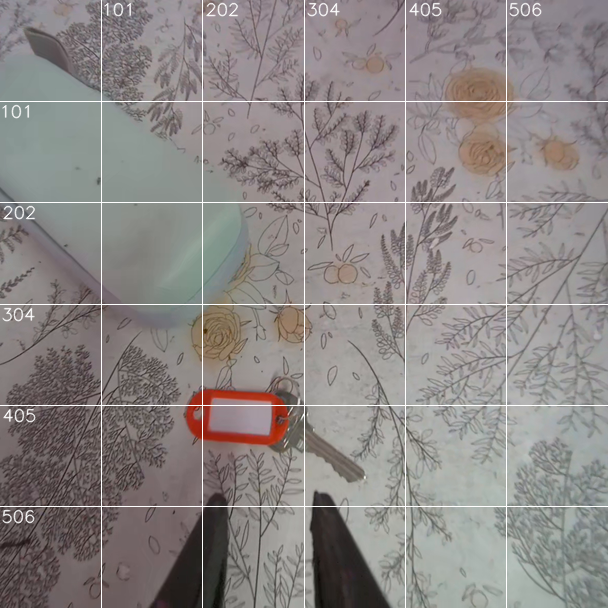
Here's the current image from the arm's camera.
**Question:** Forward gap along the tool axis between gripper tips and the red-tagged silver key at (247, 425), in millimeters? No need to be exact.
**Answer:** about 61 mm

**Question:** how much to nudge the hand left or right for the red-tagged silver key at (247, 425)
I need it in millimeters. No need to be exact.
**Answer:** 10 mm to the left

